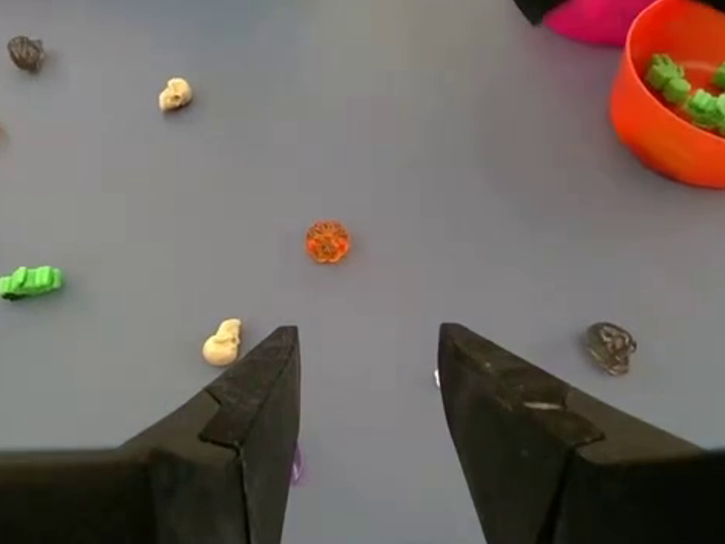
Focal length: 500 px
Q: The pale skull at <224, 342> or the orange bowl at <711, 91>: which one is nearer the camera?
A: The pale skull
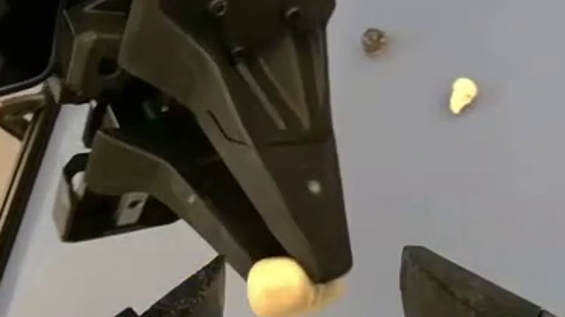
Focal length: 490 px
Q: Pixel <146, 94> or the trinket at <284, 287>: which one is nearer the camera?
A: The trinket at <284, 287>
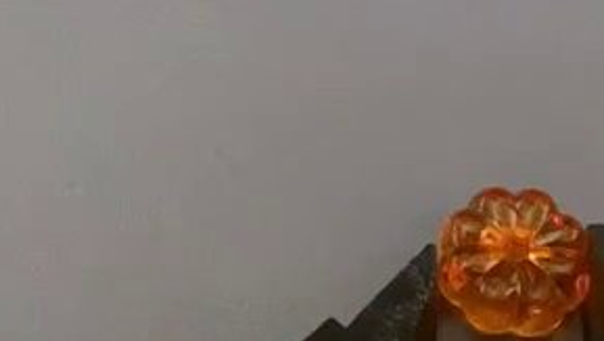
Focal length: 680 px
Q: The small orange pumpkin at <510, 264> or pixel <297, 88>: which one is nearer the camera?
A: The small orange pumpkin at <510, 264>
